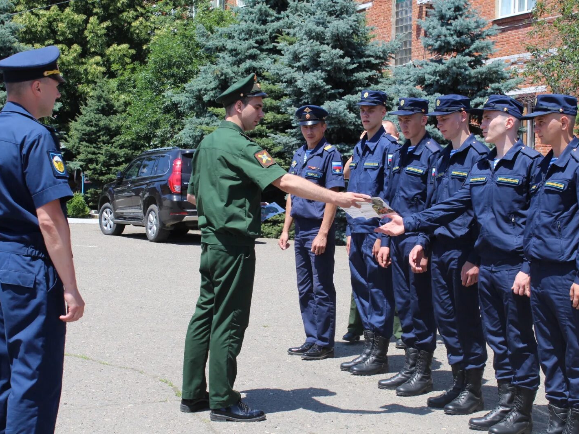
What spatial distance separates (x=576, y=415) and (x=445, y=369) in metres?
2.06

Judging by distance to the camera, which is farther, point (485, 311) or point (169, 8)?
point (169, 8)

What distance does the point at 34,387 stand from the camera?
10.3ft

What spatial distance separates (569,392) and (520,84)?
39.8 feet

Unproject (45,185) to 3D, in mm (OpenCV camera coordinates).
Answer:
(-1125, -143, 3105)

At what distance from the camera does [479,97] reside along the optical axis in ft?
44.2

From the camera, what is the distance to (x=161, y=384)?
517 cm

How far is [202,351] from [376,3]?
19.1 metres

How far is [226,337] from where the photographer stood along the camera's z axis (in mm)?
4442

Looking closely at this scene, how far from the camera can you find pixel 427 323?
521 centimetres

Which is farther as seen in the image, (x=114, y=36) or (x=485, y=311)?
(x=114, y=36)

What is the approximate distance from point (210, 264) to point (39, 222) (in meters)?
1.51

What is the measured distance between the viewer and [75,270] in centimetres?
1106

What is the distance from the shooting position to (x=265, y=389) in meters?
5.19

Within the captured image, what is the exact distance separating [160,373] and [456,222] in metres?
2.65

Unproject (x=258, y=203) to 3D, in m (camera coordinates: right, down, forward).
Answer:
(-0.21, -0.09, 4.55)

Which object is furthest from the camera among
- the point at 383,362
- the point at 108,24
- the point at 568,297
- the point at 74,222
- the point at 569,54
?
the point at 108,24

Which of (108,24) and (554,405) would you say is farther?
(108,24)

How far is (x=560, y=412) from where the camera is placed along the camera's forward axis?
3969 millimetres

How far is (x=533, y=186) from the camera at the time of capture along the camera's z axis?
419 cm

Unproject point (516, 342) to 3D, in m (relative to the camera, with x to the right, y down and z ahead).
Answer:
(1.41, 0.78, 4.18)

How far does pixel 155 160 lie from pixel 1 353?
39.6 ft

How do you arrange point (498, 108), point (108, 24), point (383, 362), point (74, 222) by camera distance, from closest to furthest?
point (498, 108) < point (383, 362) < point (74, 222) < point (108, 24)
